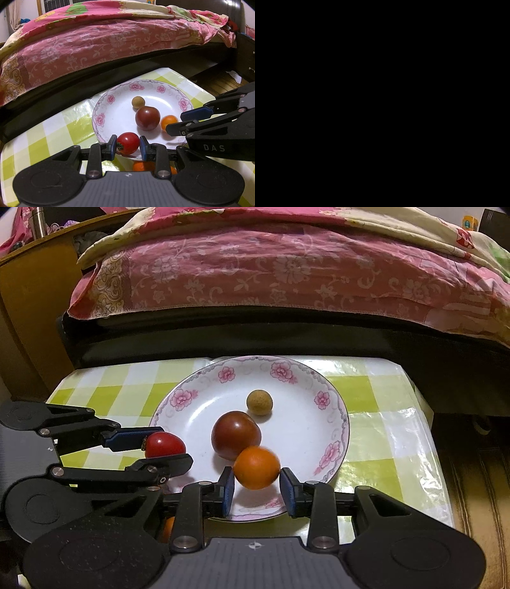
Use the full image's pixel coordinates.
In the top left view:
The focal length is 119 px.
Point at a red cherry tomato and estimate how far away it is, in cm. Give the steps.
Pixel: (128, 143)
Edge pixels: (127, 132), (129, 155)
Span in pixels = √((129 − 127)² + (155 − 132)²) = 23 px
Real span ≈ 3.0 cm
Depth = focal length × real span ÷ span in pixels = 119 × 3.0 ÷ 23 = 15.5 cm
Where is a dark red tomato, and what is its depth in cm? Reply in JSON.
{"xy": [147, 118], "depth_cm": 18.6}
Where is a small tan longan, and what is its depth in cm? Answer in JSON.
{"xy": [138, 102], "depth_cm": 23.1}
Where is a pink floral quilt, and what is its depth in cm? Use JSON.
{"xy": [95, 41], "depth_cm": 23.1}
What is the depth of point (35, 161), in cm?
16.6
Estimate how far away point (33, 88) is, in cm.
20.0
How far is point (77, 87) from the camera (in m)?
0.257
